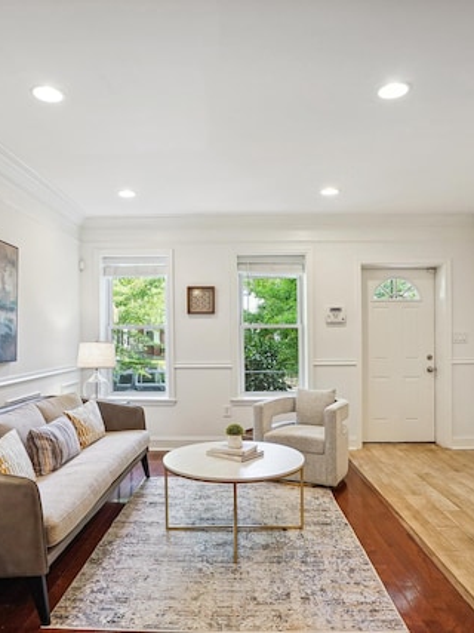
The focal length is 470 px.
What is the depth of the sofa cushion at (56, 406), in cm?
375.6
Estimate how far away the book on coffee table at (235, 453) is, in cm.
309.0
